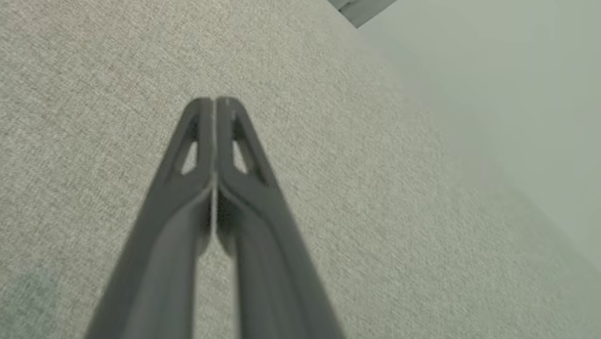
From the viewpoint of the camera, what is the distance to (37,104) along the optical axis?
0.533ft

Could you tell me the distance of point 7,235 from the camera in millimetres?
141

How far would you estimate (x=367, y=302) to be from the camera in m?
0.26

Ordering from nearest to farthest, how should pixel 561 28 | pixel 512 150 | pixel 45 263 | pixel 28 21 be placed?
pixel 45 263
pixel 28 21
pixel 561 28
pixel 512 150

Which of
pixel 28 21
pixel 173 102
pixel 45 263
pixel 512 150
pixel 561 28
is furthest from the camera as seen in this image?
pixel 512 150

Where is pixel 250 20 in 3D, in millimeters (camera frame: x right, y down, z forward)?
(-29, -97, 298)

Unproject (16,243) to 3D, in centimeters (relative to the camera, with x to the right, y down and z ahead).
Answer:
(-8.9, 2.5, 14.2)

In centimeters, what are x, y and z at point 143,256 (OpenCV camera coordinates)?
(-2.1, 1.2, 6.5)

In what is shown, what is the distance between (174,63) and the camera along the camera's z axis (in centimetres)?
22.6

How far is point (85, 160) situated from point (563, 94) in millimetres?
869

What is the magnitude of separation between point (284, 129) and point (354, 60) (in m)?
0.15

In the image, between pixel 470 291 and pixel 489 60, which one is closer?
pixel 470 291

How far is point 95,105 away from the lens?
182 mm

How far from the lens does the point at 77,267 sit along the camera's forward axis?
156 millimetres

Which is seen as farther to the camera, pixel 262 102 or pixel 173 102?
pixel 262 102

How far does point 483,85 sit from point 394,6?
0.702 ft

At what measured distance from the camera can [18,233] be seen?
144 millimetres

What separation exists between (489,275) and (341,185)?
0.15 metres

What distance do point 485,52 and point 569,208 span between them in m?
0.42

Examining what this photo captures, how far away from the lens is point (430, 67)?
2.746ft

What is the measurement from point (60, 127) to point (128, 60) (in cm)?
5.3

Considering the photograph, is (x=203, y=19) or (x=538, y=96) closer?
(x=203, y=19)

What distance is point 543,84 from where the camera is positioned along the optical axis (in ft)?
2.79
